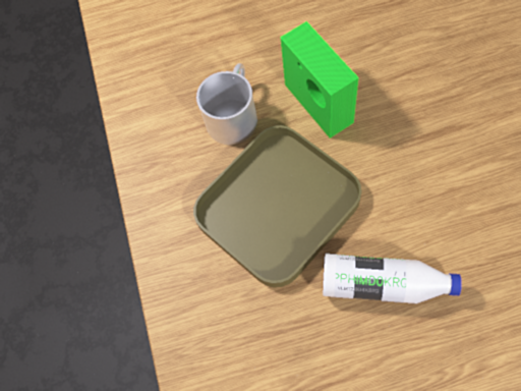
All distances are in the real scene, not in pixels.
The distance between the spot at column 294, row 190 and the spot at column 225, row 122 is 15 cm.
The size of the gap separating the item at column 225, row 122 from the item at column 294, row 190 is 2 cm.
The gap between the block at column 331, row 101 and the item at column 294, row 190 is 3 cm.
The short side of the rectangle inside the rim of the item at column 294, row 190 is 18 cm.
